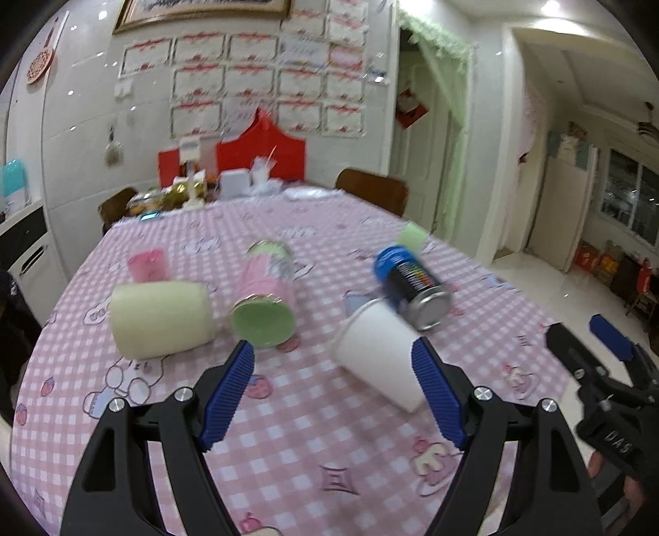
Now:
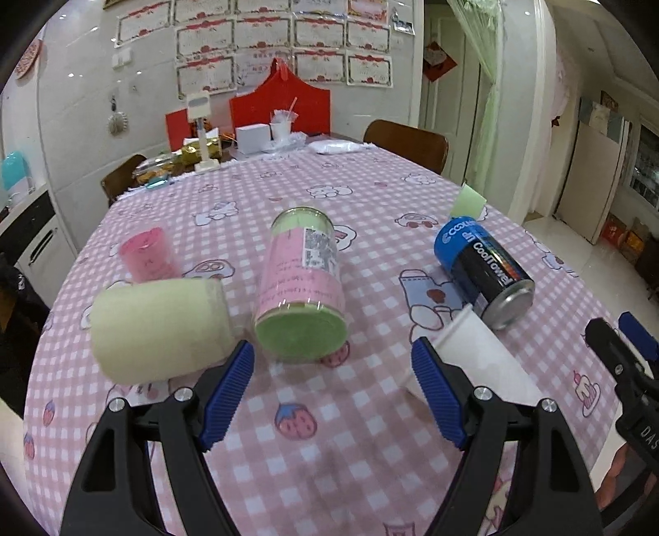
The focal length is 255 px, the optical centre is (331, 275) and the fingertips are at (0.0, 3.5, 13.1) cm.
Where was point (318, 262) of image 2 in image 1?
[276, 273]
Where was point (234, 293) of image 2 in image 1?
[216, 303]
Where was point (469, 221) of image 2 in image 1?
[401, 248]
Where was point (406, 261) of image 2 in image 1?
[352, 284]
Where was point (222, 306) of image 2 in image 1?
[209, 306]
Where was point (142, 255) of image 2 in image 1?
[148, 267]
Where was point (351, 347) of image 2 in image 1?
[301, 340]
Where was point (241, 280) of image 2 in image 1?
[221, 295]
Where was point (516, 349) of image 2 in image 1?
[442, 345]
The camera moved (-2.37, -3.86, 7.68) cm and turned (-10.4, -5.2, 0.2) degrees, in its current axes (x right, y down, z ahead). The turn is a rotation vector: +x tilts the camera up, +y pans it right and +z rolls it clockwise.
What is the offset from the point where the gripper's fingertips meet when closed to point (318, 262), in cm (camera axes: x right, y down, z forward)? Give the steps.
Match in image 1: (276, 273)
Lens distortion: small
With the camera's turn undone = (276, 273) rotated by (10.4, 5.2, -0.2) degrees = (299, 227)
Parallax in y = 227 - 262 = -35 px
Pixels from centre = 227 - 275 = -48 px
Depth = (focal length * move down - pixels from centre * move ahead) / parallax = (255 * (-3.86) - (-48) * 7.68) / (-35) = (-984.3 - (-368.64)) / (-35) = -615.66 / (-35) = 17.6 cm
Right of the camera = (x - centre x) * depth / focal length = (318 - 331) * 17.6 / 255 = -0.9 cm
Down from the camera = (y - centre y) * depth / focal length = (262 - 275) * 17.6 / 255 = -0.9 cm
Offset = (right, down, depth) - fingertips = (-0.9, -0.9, 17.6) - (0.0, 3.5, 13.1) = (-0.9, -4.4, 4.5) cm
If I closed now, would that point be between the fingertips? no
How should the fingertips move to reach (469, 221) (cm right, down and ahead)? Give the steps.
Match in image 1: (401, 248)
Lens distortion: too large to triangulate
Depth by eye ~ 23.7 cm
Right of the camera ~ 14.7 cm
Down from the camera ~ -5.8 cm
Offset = (right, down, depth) - fingertips = (14.7, -5.8, 23.7) - (0.0, 3.5, 13.1) = (14.7, -9.3, 10.6) cm
If I closed now, would that point be between the fingertips? no
